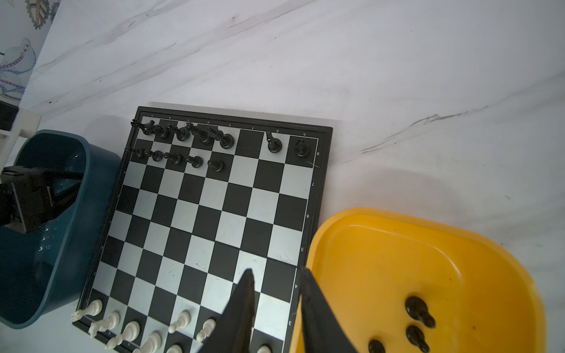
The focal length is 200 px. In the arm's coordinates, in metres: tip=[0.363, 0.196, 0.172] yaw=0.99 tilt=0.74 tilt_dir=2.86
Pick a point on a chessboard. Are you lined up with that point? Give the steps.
Chessboard: at (195, 224)
Where the gripper would land, going straight down: (304, 243)
Offset right in the picture ≈ -0.144 m
Offset up in the picture ≈ 0.018 m
Picture right, in the arm's axes = (cos(yaw), sin(yaw)) = (cos(0.99), sin(0.99)) = (0.549, 0.836)
Picture up, in the arm's axes = (-sin(yaw), cos(yaw)) = (-0.836, 0.549)
Move = offset right × picture right + offset up × picture up = -0.144 × (0.549, 0.836) + 0.018 × (-0.836, 0.549) = (-0.094, -0.111) m
New position = tip + move = (0.363, 0.196) + (-0.094, -0.111) = (0.269, 0.085) m
Length of the move = √((-0.094)² + (-0.111)²) = 0.145 m
Lined up (within 0.02 m)? 0.145 ≥ 0.02, so no
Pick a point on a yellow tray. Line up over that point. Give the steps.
Yellow tray: at (381, 256)
Where the gripper would land, going straight down: (304, 243)
Offset right in the picture ≈ 0.083 m
Offset up in the picture ≈ -0.014 m
Picture right, in the arm's axes = (cos(yaw), sin(yaw)) = (cos(0.99), sin(0.99)) = (0.549, 0.836)
Picture up, in the arm's axes = (-sin(yaw), cos(yaw)) = (-0.836, 0.549)
Move = offset right × picture right + offset up × picture up = 0.083 × (0.549, 0.836) + (-0.014) × (-0.836, 0.549) = (0.057, 0.062) m
New position = tip + move = (0.363, 0.196) + (0.057, 0.062) = (0.420, 0.258) m
Length of the move = √(0.057² + 0.062²) = 0.084 m
Lined up before the move (within 0.02 m)? 0.084 ≥ 0.02, so no
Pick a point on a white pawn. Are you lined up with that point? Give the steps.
White pawn: at (93, 309)
Where the gripper would land, going straight down: (304, 243)
Offset right in the picture ≈ -0.290 m
Offset up in the picture ≈ -0.088 m
Picture right, in the arm's axes = (cos(yaw), sin(yaw)) = (cos(0.99), sin(0.99)) = (0.549, 0.836)
Picture up, in the arm's axes = (-sin(yaw), cos(yaw)) = (-0.836, 0.549)
Move = offset right × picture right + offset up × picture up = -0.290 × (0.549, 0.836) + (-0.088) × (-0.836, 0.549) = (-0.086, -0.291) m
New position = tip + move = (0.363, 0.196) + (-0.086, -0.291) = (0.277, -0.095) m
Length of the move = √((-0.086)² + (-0.291)²) = 0.303 m
Lined up (within 0.02 m)? 0.303 ≥ 0.02, so no
